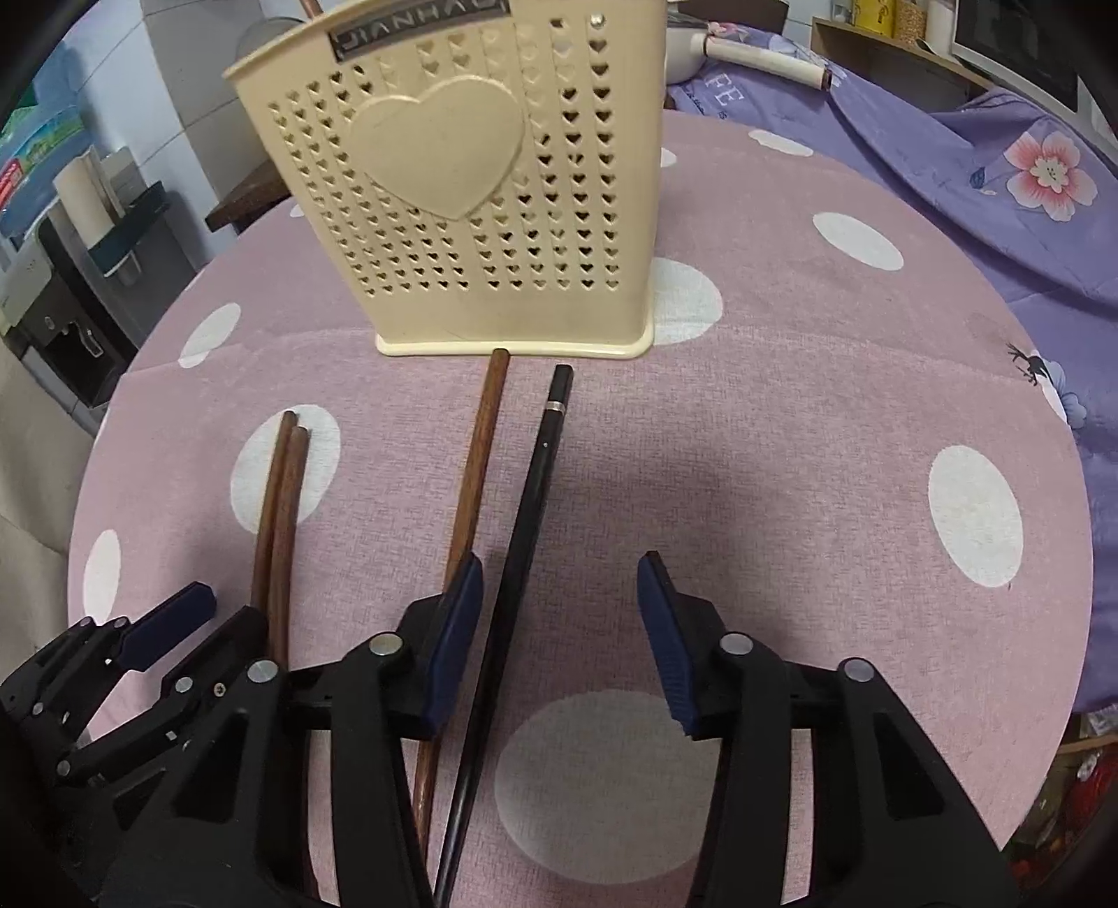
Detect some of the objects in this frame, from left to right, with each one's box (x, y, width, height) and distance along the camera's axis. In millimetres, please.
- beige plastic basket: [227, 0, 439, 357]; 111 mm
- black chopstick: [435, 365, 138, 543]; 138 mm

